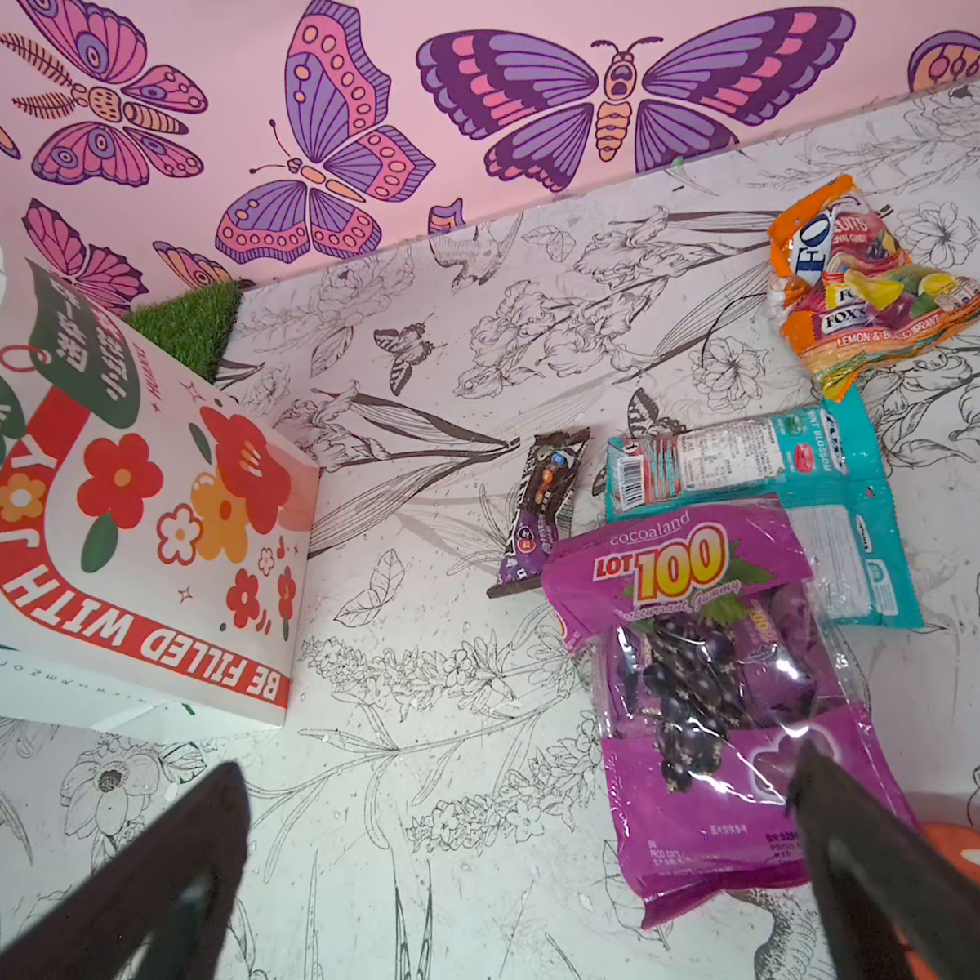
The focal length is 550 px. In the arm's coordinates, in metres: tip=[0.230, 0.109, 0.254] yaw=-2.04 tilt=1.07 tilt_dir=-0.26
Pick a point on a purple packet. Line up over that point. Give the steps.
Purple packet: pixel (707, 680)
Where the gripper would land: (676, 834)
Offset right in the picture ≈ 0.025 m
Offset up in the picture ≈ 0.054 m
Picture right, in the arm's axes = (cos(yaw), sin(yaw)) = (cos(-2.04), sin(-2.04)) = (-0.452, -0.892)
Picture up, in the arm's axes = (-sin(yaw), cos(yaw)) = (0.892, -0.452)
Move = offset right × picture right + offset up × picture up = 0.025 × (-0.452, -0.892) + 0.054 × (0.892, -0.452) = (0.037, -0.047) m
Goal = tip + move = (0.230, 0.109) + (0.037, -0.047) = (0.267, 0.062) m
Distance to move = √(0.037² + (-0.047)²) = 0.060 m
Already lined up (within 0.02 m)? 0.060 ≥ 0.02, so no
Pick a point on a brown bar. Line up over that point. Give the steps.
Brown bar: pixel (537, 510)
Where the gripper would land: (676, 834)
Offset right in the picture ≈ -0.071 m
Offset up in the picture ≈ 0.180 m
Picture right, in the arm's axes = (cos(yaw), sin(yaw)) = (cos(-2.04), sin(-2.04)) = (-0.452, -0.892)
Picture up, in the arm's axes = (-sin(yaw), cos(yaw)) = (0.892, -0.452)
Move = offset right × picture right + offset up × picture up = -0.071 × (-0.452, -0.892) + 0.180 × (0.892, -0.452) = (0.193, -0.018) m
Goal = tip + move = (0.230, 0.109) + (0.193, -0.018) = (0.423, 0.091) m
Distance to move = √(0.193² + (-0.018)²) = 0.194 m
Already lined up (within 0.02 m)? 0.194 ≥ 0.02, so no
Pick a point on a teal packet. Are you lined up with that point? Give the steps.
Teal packet: pixel (767, 475)
Where the gripper would land: (676, 834)
Offset right in the picture ≈ 0.075 m
Offset up in the picture ≈ 0.173 m
Picture right, in the arm's axes = (cos(yaw), sin(yaw)) = (cos(-2.04), sin(-2.04)) = (-0.452, -0.892)
Picture up, in the arm's axes = (-sin(yaw), cos(yaw)) = (0.892, -0.452)
Move = offset right × picture right + offset up × picture up = 0.075 × (-0.452, -0.892) + 0.173 × (0.892, -0.452) = (0.120, -0.145) m
Goal = tip + move = (0.230, 0.109) + (0.120, -0.145) = (0.350, -0.036) m
Distance to move = √(0.120² + (-0.145)²) = 0.188 m
Lined up (within 0.02 m)? 0.188 ≥ 0.02, so no
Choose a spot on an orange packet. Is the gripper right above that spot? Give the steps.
Orange packet: pixel (861, 279)
Where the gripper would land: (676, 834)
Offset right in the picture ≈ 0.155 m
Offset up in the picture ≈ 0.281 m
Picture right, in the arm's axes = (cos(yaw), sin(yaw)) = (cos(-2.04), sin(-2.04)) = (-0.452, -0.892)
Picture up, in the arm's axes = (-sin(yaw), cos(yaw)) = (0.892, -0.452)
Move = offset right × picture right + offset up × picture up = 0.155 × (-0.452, -0.892) + 0.281 × (0.892, -0.452) = (0.181, -0.265) m
Goal = tip + move = (0.230, 0.109) + (0.181, -0.265) = (0.411, -0.156) m
Distance to move = √(0.181² + (-0.265)²) = 0.321 m
Lined up (within 0.02 m)? 0.321 ≥ 0.02, so no
